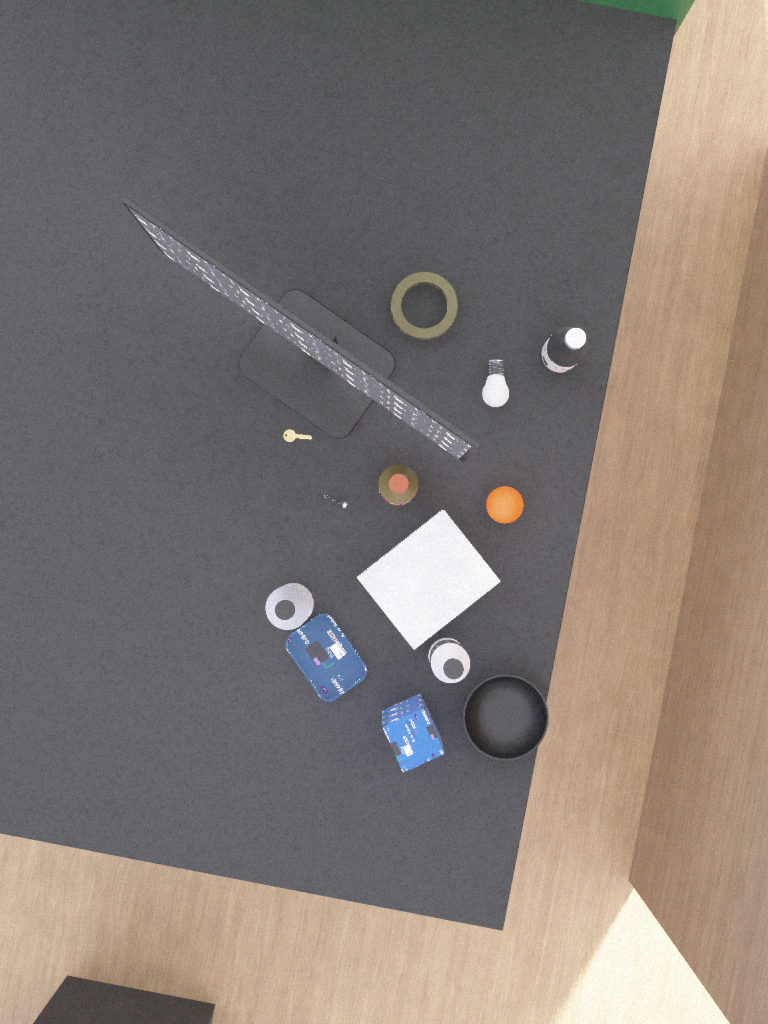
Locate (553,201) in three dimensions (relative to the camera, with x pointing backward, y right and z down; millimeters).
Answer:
(-2390, 278, -510)

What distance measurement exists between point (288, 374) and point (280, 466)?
0.494 feet

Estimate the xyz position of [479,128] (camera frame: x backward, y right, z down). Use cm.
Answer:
(-239.2, 15.7, -63.0)

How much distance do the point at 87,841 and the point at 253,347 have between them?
2.789 feet

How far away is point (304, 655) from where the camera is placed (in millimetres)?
2376

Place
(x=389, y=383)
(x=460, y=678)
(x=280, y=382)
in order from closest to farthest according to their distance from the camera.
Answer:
(x=389, y=383) < (x=460, y=678) < (x=280, y=382)

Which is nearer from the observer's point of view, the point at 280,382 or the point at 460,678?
the point at 460,678

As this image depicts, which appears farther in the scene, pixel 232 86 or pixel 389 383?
pixel 232 86

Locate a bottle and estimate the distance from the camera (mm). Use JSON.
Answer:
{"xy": [563, 350], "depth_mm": 2211}

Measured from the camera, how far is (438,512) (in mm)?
2361

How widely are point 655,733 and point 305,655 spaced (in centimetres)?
97.2

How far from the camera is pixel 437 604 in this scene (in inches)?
90.21

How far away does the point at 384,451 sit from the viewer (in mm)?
2384

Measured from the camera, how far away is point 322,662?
237.6 centimetres

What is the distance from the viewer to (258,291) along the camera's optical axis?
1911mm

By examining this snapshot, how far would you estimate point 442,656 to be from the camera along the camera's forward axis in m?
2.212

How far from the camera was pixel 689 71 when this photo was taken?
119.75 inches

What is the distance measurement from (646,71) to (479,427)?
0.647 meters
